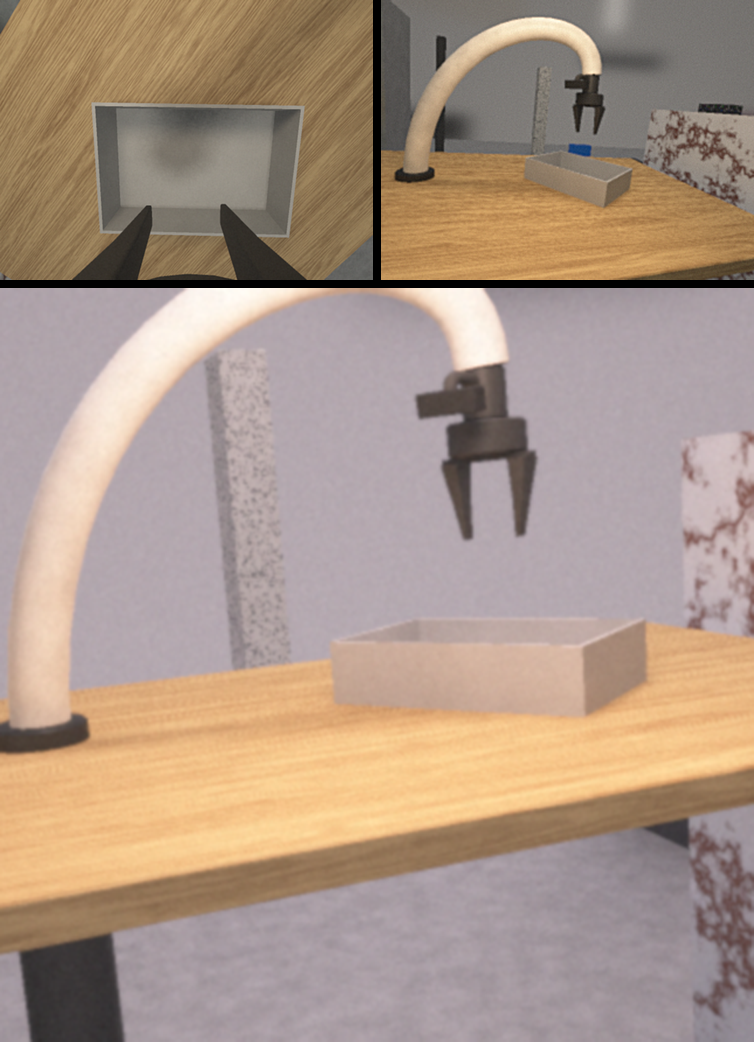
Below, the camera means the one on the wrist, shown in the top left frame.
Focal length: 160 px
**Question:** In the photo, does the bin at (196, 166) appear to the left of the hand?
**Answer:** no

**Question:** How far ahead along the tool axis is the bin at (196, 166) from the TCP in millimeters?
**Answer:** Depth-wise, along the approach, the bin at (196, 166) lies in front of the fingers by 156 millimeters.

